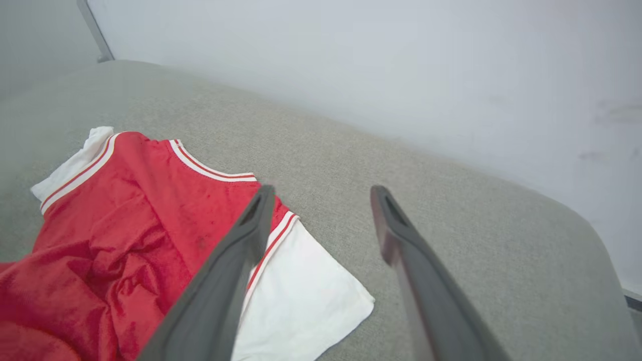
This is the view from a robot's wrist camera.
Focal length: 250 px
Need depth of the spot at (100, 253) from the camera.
roughly 23.7 centimetres
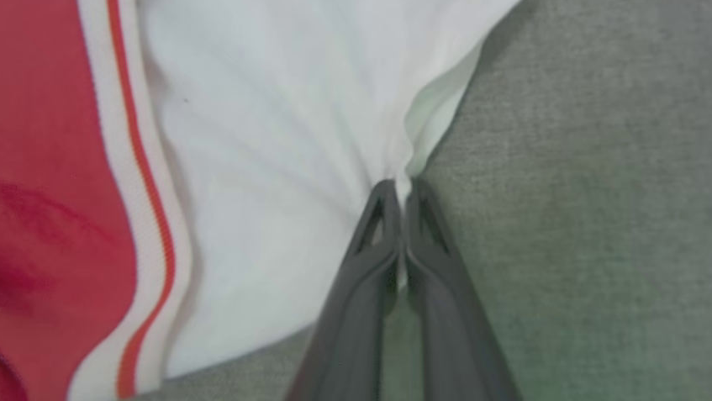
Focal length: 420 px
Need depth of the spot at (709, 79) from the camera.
roughly 10.0 centimetres
